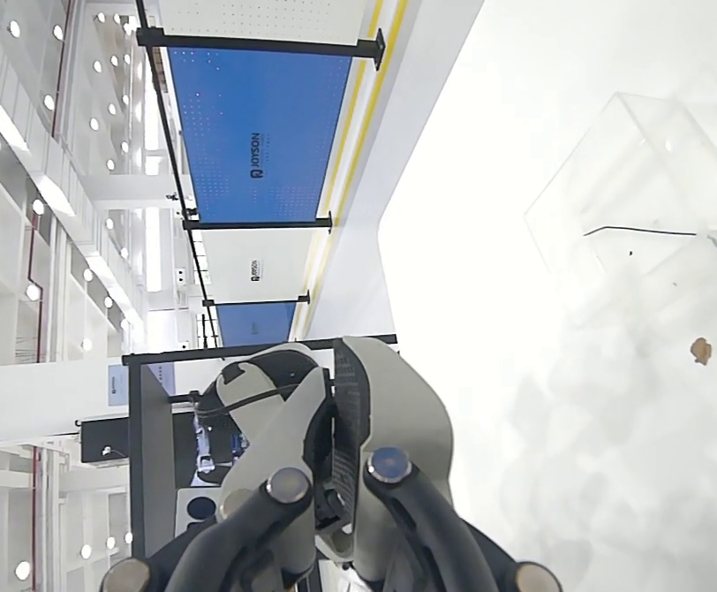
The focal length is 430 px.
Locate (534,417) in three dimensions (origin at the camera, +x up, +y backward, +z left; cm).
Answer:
(-10.9, -37.1, -15.5)

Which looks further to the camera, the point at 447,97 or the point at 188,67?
the point at 188,67

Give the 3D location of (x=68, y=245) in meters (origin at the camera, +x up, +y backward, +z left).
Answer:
(0.507, -4.296, 2.958)

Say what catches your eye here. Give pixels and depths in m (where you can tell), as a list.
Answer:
- small brown scrap [700, 351]: 0.229 m
- clear plastic box [644, 215]

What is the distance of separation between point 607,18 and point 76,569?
5.107 metres

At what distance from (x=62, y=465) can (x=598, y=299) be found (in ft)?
14.908

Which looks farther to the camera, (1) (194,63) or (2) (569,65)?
(1) (194,63)

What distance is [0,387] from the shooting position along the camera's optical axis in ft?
8.254

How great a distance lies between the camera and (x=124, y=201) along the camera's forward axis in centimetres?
467.2

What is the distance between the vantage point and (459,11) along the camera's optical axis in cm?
153.5

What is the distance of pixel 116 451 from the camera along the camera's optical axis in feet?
7.906

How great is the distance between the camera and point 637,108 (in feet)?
0.875

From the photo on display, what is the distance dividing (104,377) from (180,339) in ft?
7.213

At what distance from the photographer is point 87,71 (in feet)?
15.880

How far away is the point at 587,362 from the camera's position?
31.1 cm

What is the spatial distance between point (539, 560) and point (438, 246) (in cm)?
35.8

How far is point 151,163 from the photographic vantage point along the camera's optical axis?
5111 millimetres

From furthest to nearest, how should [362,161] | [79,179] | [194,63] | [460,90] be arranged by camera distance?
[79,179], [362,161], [194,63], [460,90]
